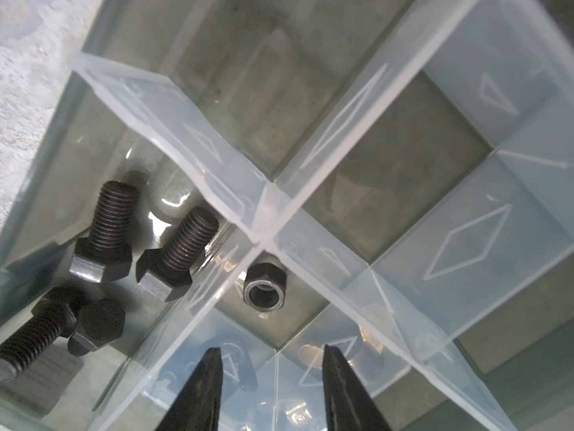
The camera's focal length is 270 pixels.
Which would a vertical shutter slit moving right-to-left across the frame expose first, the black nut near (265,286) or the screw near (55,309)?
the black nut
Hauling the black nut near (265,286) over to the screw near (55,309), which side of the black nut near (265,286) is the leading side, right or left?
left
